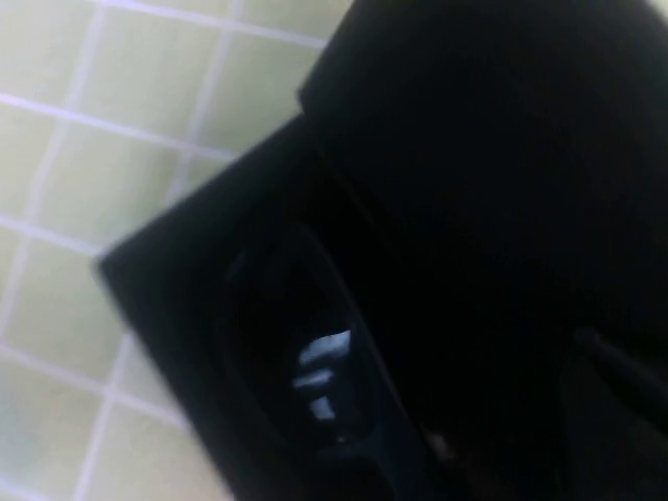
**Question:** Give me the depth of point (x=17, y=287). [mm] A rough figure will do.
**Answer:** Approximately 237 millimetres.

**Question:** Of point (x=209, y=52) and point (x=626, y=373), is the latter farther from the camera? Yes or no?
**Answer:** No

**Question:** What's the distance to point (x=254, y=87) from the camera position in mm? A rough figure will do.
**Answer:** 217 millimetres from the camera.

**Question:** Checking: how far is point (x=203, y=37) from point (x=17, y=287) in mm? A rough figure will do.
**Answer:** Roughly 115 millimetres.

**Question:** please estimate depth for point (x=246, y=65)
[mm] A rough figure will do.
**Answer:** I'd estimate 220 millimetres.

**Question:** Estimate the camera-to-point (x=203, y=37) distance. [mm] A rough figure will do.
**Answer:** Close to 229 millimetres.

